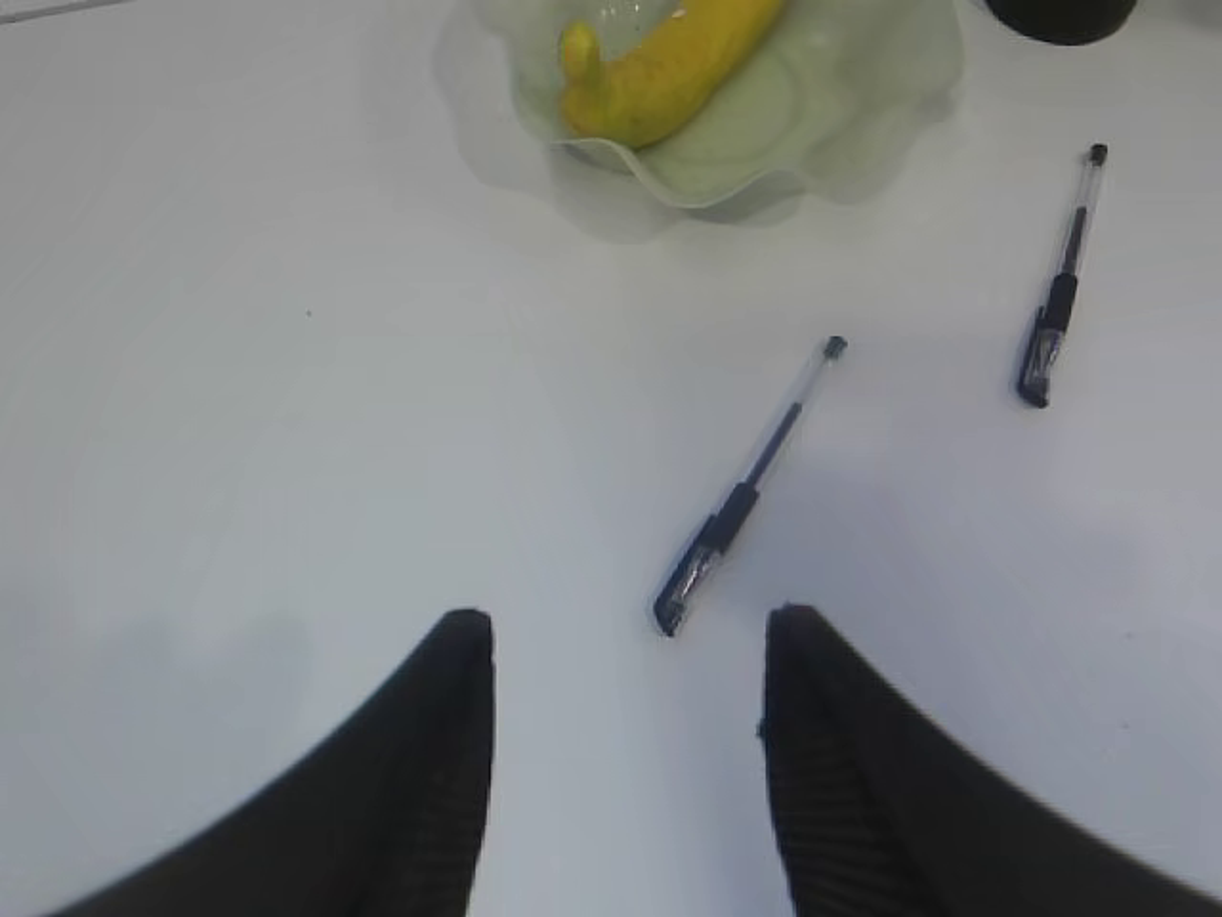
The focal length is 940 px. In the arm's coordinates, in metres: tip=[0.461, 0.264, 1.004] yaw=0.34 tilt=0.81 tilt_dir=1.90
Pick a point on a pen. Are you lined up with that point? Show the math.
Pen: at (711, 545)
Where the gripper would land, going straight down: (606, 803)
Offset right in the picture ≈ 0.039 m
Offset up in the picture ≈ 0.093 m
Picture right, in the arm's axes = (cos(yaw), sin(yaw)) = (cos(0.34), sin(0.34)) = (0.943, 0.333)
Picture up, in the arm's axes = (-sin(yaw), cos(yaw)) = (-0.333, 0.943)
Move = offset right × picture right + offset up × picture up = 0.039 × (0.943, 0.333) + 0.093 × (-0.333, 0.943) = (0.006, 0.101) m
New position = tip + move = (0.461, 0.264) + (0.006, 0.101) = (0.467, 0.365) m
Distance to move = √(0.006² + 0.101²) = 0.101 m
Lined up (within 0.02 m)? 0.101 ≥ 0.02, so no
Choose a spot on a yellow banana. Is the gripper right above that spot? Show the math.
Yellow banana: at (634, 100)
Where the gripper would land, going straight down: (606, 803)
Offset right in the picture ≈ 0.007 m
Offset up in the picture ≈ 0.284 m
Picture right, in the arm's axes = (cos(yaw), sin(yaw)) = (cos(0.34), sin(0.34)) = (0.943, 0.333)
Picture up, in the arm's axes = (-sin(yaw), cos(yaw)) = (-0.333, 0.943)
Move = offset right × picture right + offset up × picture up = 0.007 × (0.943, 0.333) + 0.284 × (-0.333, 0.943) = (-0.088, 0.270) m
New position = tip + move = (0.461, 0.264) + (-0.088, 0.270) = (0.373, 0.534) m
Distance to move = √((-0.088)² + 0.270²) = 0.284 m
Lined up (within 0.02 m)? 0.284 ≥ 0.02, so no
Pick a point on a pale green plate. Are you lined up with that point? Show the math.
Pale green plate: at (825, 106)
Where the gripper would land, going straight down: (606, 803)
Offset right in the picture ≈ 0.102 m
Offset up in the picture ≈ 0.322 m
Picture right, in the arm's axes = (cos(yaw), sin(yaw)) = (cos(0.34), sin(0.34)) = (0.943, 0.333)
Picture up, in the arm's axes = (-sin(yaw), cos(yaw)) = (-0.333, 0.943)
Move = offset right × picture right + offset up × picture up = 0.102 × (0.943, 0.333) + 0.322 × (-0.333, 0.943) = (-0.011, 0.338) m
New position = tip + move = (0.461, 0.264) + (-0.011, 0.338) = (0.450, 0.602) m
Distance to move = √((-0.011)² + 0.338²) = 0.338 m
Lined up (within 0.02 m)? 0.338 ≥ 0.02, so no
